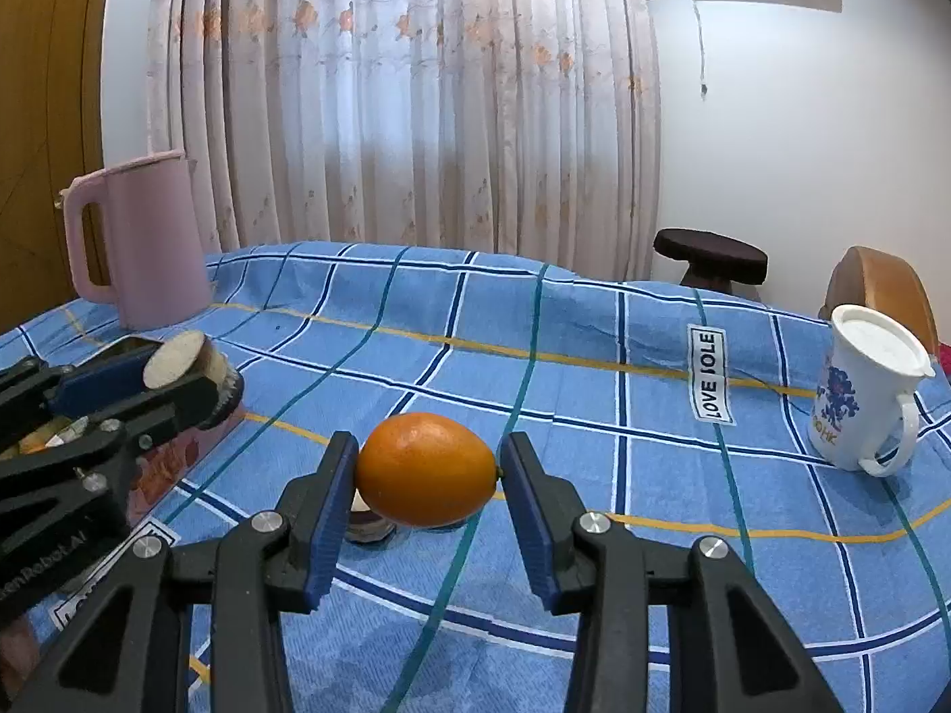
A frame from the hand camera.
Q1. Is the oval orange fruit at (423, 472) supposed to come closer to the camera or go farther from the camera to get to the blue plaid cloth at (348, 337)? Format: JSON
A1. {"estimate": "farther"}

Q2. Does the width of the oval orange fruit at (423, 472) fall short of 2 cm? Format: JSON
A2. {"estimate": false}

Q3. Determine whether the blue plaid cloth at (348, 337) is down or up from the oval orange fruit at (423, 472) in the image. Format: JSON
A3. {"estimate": "up"}

